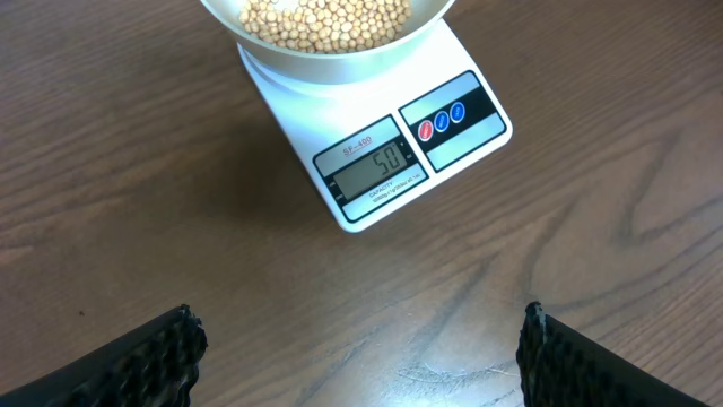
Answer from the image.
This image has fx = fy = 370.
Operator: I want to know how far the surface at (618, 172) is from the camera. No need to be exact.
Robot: 30 cm
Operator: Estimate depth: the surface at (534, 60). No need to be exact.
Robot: 31 cm
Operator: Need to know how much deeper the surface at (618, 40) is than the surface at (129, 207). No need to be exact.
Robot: 5 cm
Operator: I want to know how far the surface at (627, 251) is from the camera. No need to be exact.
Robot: 28 cm
